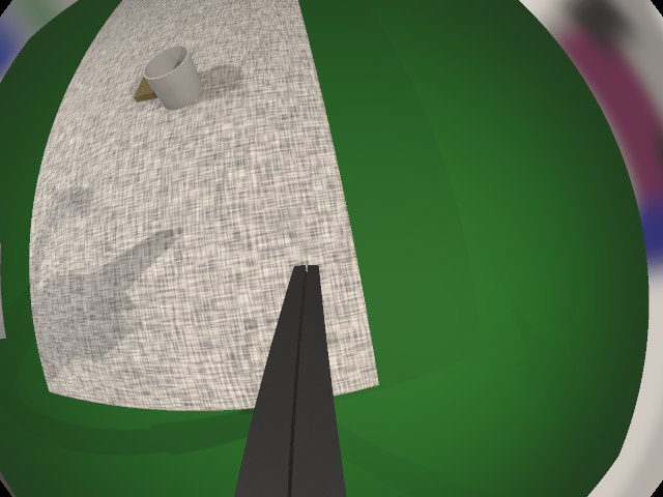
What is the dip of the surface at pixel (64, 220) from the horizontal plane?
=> approximately 0°
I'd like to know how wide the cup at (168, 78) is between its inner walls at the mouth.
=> approximately 2.3 inches
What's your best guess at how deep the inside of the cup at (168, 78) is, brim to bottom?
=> approximately 2.3 inches
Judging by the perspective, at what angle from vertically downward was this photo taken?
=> approximately 11°
